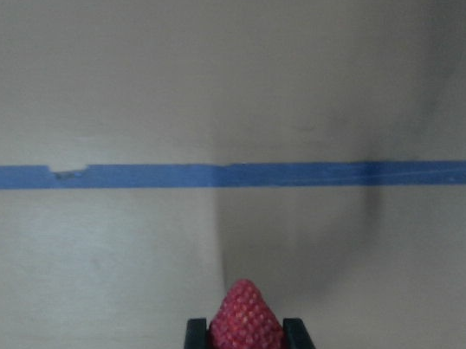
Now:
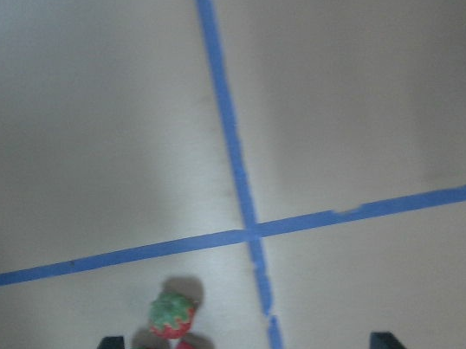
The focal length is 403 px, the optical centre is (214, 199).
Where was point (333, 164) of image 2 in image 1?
[49, 92]
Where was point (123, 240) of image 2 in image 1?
out of view
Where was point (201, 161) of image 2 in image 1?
out of view
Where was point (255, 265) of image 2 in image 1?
out of view
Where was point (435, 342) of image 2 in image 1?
out of view
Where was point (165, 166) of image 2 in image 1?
out of view
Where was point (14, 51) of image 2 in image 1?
out of view
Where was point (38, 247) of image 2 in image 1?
out of view
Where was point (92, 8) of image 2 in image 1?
out of view
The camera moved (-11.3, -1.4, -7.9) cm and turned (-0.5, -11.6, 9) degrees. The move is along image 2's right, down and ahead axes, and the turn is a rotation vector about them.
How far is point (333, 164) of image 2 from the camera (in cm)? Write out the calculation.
Match in image 1: (49, 92)
Lens distortion: small
Corrected for the turn = (49, 92) rotated by (0.5, 11.6, -9) degrees = (124, 114)
Disparity in x = 124 - 333 = -209 px
Pixels from centre = 124 - 214 = -90 px
Depth = (focal length * move right - pixels from centre * move ahead) / disparity = (403 * (-11.3) - (-90) * (-7.9)) / (-209) = (-4553.9 - 711) / (-209) = -5264.9 / (-209) = 25.2 cm
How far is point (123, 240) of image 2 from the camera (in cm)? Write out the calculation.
Match in image 1: out of view, so can't triangulate
Depth by eye: about 28.9 cm
